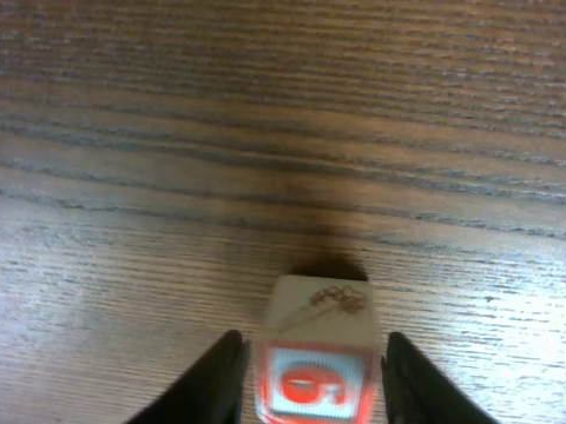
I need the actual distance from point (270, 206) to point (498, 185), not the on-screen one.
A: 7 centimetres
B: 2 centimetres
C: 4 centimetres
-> A
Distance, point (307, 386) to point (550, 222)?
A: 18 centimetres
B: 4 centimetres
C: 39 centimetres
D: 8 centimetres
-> D
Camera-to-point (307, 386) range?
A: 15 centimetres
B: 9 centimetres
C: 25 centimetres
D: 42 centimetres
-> B
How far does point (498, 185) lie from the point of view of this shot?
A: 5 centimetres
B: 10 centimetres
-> B
